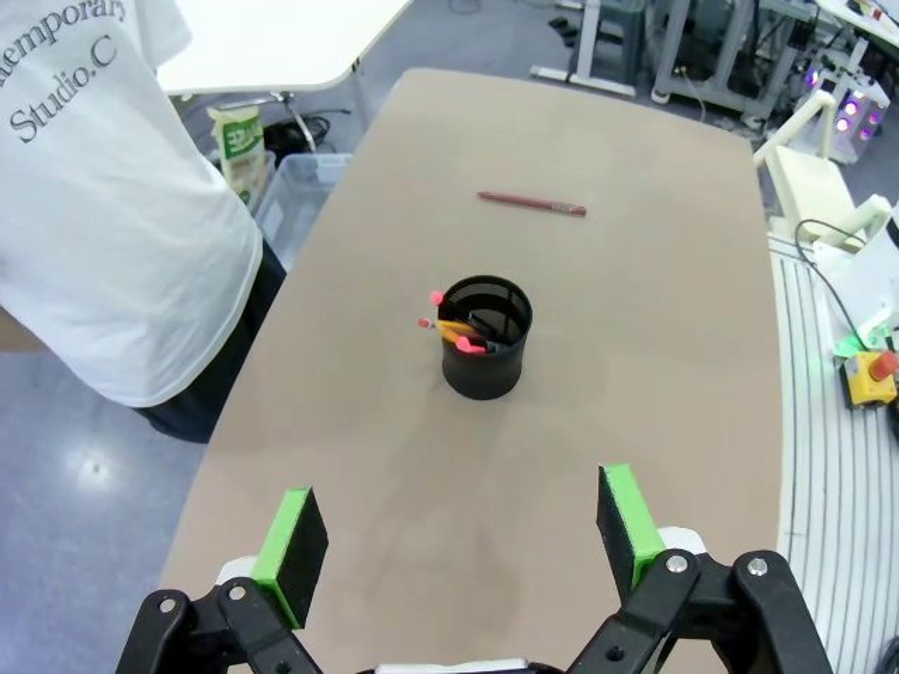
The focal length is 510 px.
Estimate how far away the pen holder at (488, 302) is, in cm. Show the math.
True span ≈ 12.2 cm
Edge pixels: (485, 275), (485, 399)
Apparent span = 399 - 275 = 124 px
Distance from the camera = focal length · true span / apparent span = 510 · 12.2 / 124 = 50.2 cm
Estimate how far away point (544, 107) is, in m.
0.728
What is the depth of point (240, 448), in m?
0.487
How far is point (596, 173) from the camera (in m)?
0.658
